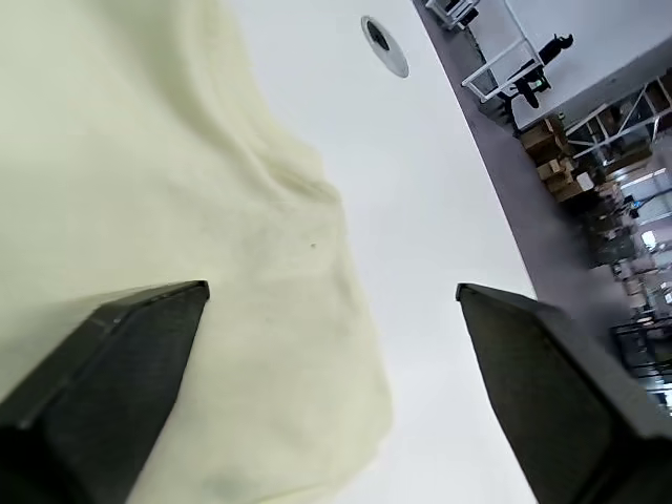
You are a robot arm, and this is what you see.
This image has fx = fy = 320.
[request] What distance separates the point at (179, 167) from the camera, in cm? A rough figure will do. Answer in a sentence.
[reply] The camera's distance to the point at (179, 167) comes out to 11 cm.
[request] What distance separates the point at (546, 312) from the point at (179, 167), in cm? A rough figure will do. Answer in a sentence.
[reply] Between the point at (546, 312) and the point at (179, 167), the distance is 11 cm.
[request] Range to the point at (363, 344), in cm? A rough figure will do. Answer in a sentence.
[reply] The distance between the lens and the point at (363, 344) is 14 cm.
